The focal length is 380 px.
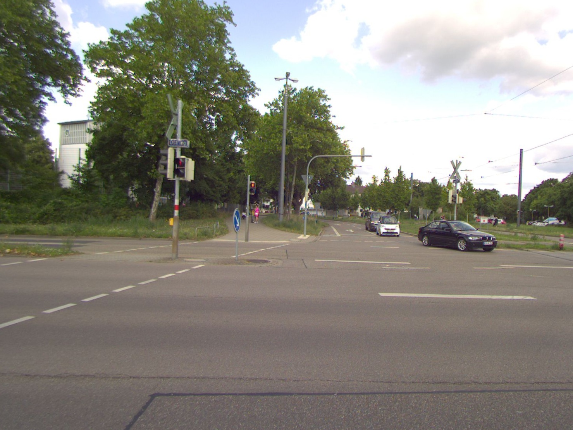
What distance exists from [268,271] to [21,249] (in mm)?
6963

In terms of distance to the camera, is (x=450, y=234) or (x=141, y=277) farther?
(x=450, y=234)

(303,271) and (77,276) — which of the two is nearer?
(77,276)

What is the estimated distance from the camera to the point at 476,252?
14728mm

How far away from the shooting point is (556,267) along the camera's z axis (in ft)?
35.5

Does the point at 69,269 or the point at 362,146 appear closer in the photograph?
the point at 69,269

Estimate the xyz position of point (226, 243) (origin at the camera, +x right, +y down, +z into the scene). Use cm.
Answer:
(-249, 114, 1612)

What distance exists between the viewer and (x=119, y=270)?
842 centimetres

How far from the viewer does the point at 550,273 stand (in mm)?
9629

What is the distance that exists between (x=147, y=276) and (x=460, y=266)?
26.5 ft

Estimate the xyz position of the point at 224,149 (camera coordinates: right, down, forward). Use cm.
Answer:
(-726, -743, 4537)

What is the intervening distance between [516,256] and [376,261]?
659 cm

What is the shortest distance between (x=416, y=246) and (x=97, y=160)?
82.5 feet

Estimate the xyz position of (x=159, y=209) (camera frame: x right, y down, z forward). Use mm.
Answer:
(-9772, -403, 30028)

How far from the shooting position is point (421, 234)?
20.3 meters

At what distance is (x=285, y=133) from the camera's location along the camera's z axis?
3445 cm

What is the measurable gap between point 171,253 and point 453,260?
8.68m

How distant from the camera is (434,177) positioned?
190ft

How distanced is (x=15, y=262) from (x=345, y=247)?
10917 mm

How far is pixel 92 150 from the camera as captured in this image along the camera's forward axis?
30.7 meters

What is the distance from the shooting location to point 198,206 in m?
33.8

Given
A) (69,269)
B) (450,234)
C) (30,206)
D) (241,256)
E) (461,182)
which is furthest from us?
(461,182)

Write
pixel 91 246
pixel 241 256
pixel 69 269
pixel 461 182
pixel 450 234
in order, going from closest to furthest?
pixel 69 269
pixel 241 256
pixel 91 246
pixel 450 234
pixel 461 182
